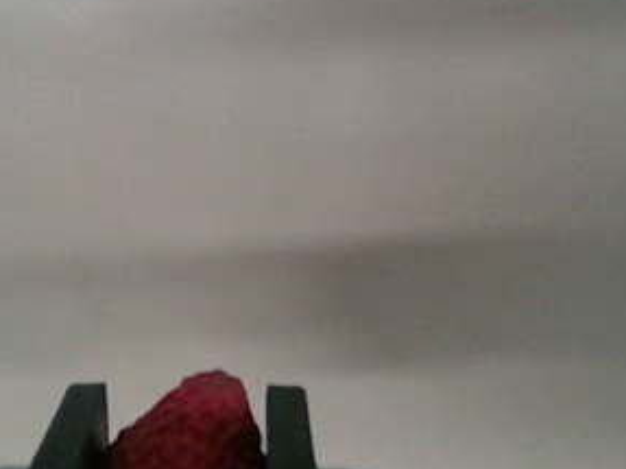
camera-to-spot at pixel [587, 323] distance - 0.24 meters
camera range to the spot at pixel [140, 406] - 0.26 meters
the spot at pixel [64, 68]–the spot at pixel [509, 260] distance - 0.13 meters
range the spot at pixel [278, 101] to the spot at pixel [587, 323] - 0.10 meters
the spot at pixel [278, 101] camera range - 0.22 meters
